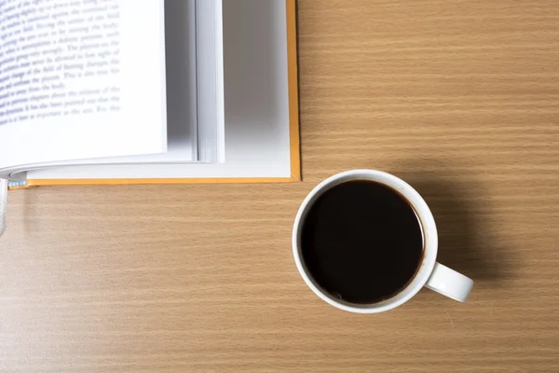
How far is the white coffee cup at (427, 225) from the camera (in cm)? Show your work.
Endpoints: (301, 277), (469, 278)
True size ≈ 12.8 cm
Size in pixels = √((469 - 301)² + (278 - 277)²) = 168 px
Focal length ≈ 540 px
Depth = focal length × true size / size in pixels = 540 × 12.8 / 168 = 41.1 cm
